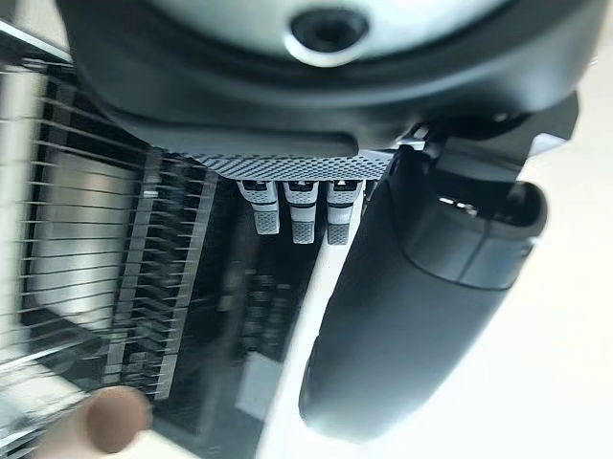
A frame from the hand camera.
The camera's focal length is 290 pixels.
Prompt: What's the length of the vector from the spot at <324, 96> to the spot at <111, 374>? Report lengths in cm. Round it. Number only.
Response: 57

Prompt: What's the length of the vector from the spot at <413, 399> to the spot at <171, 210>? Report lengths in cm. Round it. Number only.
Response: 43

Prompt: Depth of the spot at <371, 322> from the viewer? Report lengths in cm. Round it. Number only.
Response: 6

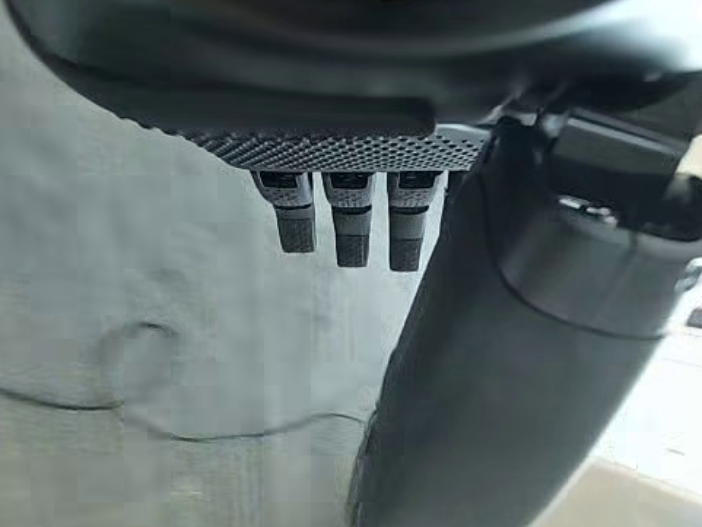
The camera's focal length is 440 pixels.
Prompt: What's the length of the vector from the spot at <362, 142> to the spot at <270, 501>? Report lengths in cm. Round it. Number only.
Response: 96

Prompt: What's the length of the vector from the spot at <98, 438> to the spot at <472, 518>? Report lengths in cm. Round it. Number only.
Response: 69

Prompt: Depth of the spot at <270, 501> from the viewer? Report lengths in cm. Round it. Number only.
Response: 90

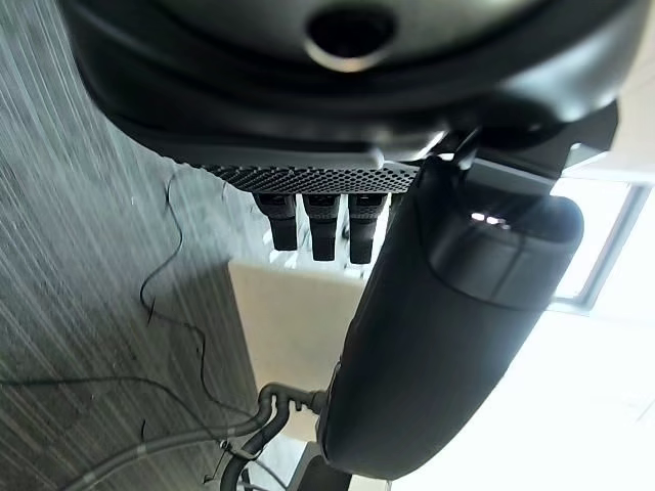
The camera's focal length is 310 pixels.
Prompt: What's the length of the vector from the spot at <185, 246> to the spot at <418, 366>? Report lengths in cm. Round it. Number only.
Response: 111

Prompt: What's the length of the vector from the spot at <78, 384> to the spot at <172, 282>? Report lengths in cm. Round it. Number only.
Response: 35

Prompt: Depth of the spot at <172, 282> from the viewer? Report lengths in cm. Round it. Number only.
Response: 100

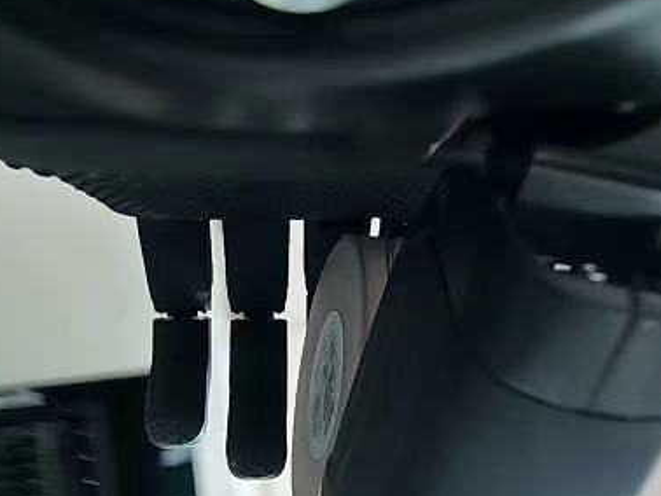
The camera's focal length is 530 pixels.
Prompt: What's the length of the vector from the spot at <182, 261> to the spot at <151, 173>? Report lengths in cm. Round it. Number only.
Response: 8

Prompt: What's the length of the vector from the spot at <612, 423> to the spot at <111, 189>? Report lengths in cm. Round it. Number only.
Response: 8

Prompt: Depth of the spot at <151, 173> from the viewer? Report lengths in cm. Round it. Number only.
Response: 6

